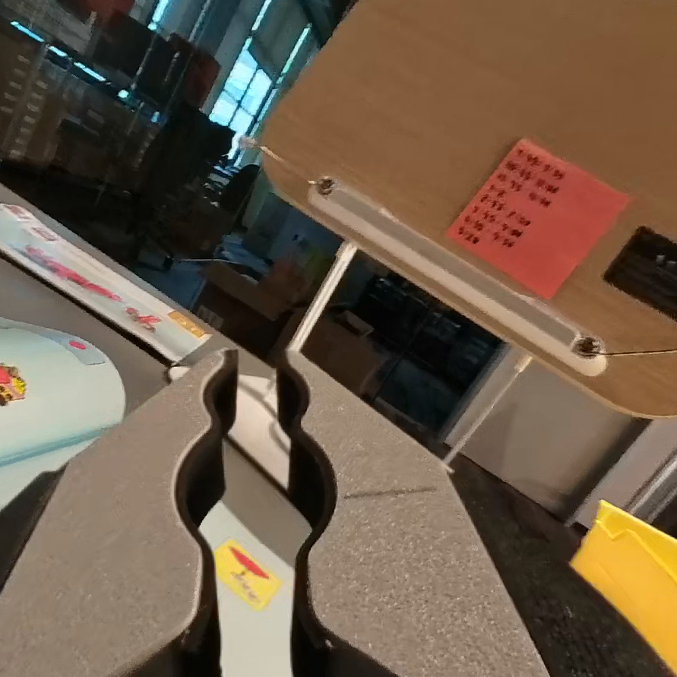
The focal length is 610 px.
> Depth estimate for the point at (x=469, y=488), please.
0.3 feet.
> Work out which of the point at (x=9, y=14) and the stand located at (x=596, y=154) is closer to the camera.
The stand located at (x=596, y=154).
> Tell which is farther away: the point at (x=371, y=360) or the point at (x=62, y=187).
The point at (x=62, y=187).
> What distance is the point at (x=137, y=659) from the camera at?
0.2 feet.
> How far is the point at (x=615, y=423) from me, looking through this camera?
13.2 feet.
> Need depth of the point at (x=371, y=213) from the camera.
1.3 feet.
